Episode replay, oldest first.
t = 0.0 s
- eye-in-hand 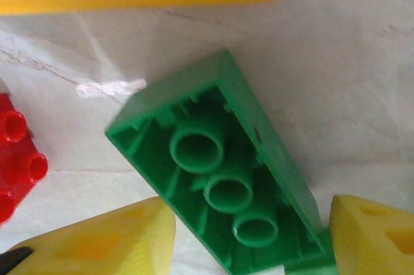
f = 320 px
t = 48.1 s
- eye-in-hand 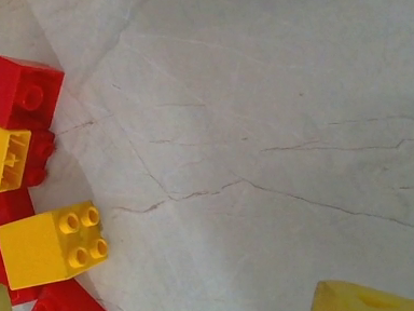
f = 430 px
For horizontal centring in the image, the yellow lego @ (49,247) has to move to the right.
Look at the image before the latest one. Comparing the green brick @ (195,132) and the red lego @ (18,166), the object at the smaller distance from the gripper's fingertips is the green brick.
